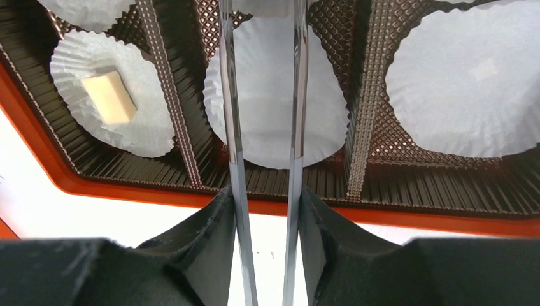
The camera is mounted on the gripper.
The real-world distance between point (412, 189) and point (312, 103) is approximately 84 mm.
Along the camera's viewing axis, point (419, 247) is 34 mm out.
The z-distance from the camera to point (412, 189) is 174 mm.
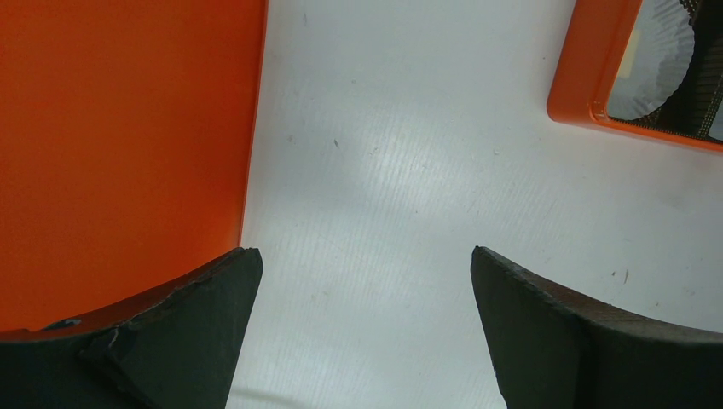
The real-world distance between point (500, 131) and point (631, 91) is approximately 110 mm.
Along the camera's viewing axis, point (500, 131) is 301 mm out.
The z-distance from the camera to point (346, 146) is 285 mm.
